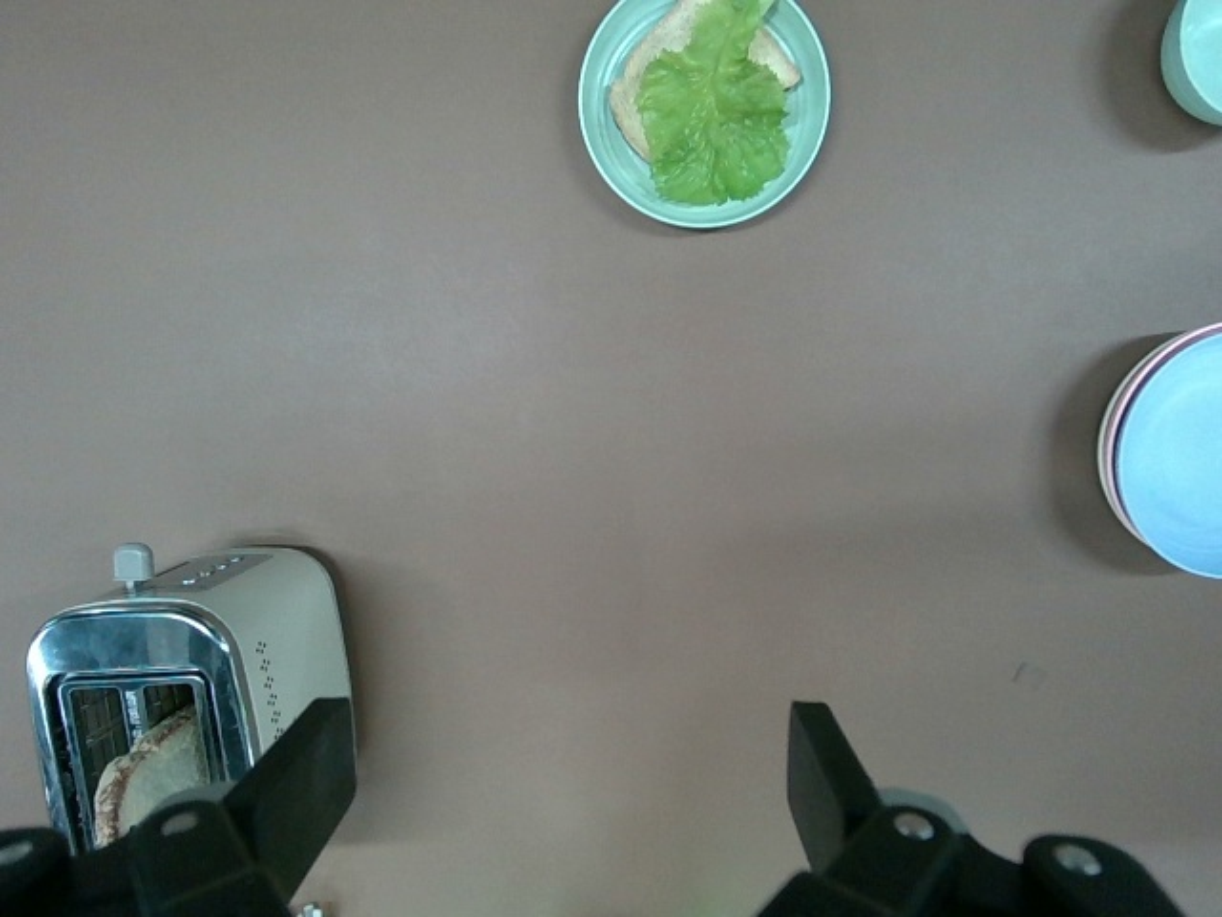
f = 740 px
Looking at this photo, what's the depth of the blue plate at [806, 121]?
0.585 m
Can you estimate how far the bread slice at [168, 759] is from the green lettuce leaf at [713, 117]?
0.611 m
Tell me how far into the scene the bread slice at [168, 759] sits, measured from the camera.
0.501 m
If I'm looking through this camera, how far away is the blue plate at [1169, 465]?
0.603 m
